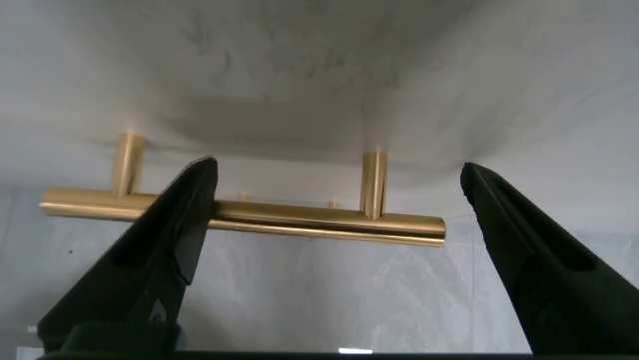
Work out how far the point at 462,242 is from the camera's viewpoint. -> around 21.3 inches
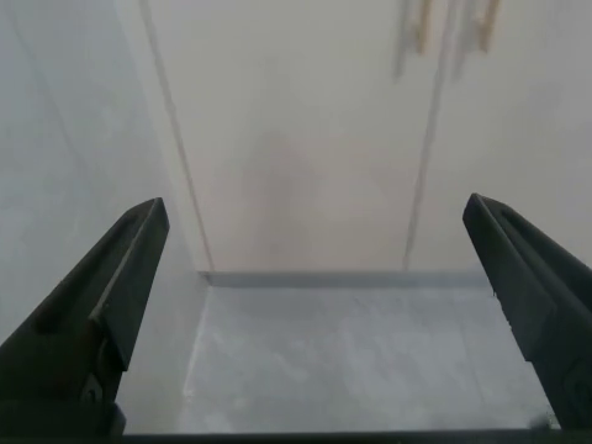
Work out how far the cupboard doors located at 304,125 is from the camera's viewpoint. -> around 24.9 inches
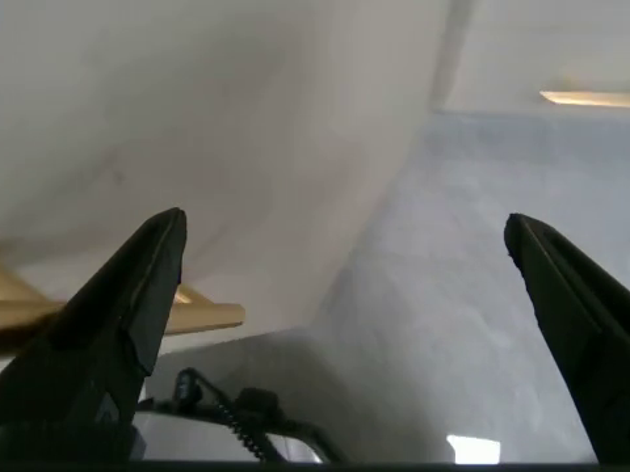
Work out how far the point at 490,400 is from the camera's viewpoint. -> around 27.9 inches
